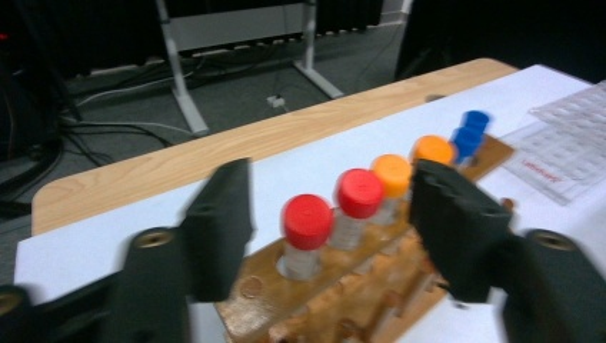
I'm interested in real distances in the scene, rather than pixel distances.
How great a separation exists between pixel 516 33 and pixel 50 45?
2162 millimetres

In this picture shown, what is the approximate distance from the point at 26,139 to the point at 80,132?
1.021 ft

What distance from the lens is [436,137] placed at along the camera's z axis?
17.3 cm

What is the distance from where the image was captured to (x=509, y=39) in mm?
1149

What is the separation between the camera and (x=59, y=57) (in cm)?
166.1

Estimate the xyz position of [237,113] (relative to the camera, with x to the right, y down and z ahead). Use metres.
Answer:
(-0.326, -0.294, 1.557)

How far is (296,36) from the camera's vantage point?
224.0 centimetres

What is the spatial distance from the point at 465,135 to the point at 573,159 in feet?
0.67

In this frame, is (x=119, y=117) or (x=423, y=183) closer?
(x=423, y=183)

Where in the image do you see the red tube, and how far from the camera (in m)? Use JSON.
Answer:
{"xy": [308, 222], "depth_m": 0.121}

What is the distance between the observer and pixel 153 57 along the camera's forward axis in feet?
6.26

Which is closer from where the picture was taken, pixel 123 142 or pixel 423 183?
pixel 423 183

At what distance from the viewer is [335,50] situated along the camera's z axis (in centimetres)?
220.7

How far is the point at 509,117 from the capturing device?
0.44 metres

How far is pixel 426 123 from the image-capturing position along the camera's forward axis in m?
0.42

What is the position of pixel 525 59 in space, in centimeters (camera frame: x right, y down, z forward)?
(79.7, -40.5, 110.3)

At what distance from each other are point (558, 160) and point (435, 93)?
0.807 ft

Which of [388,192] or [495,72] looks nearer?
[388,192]
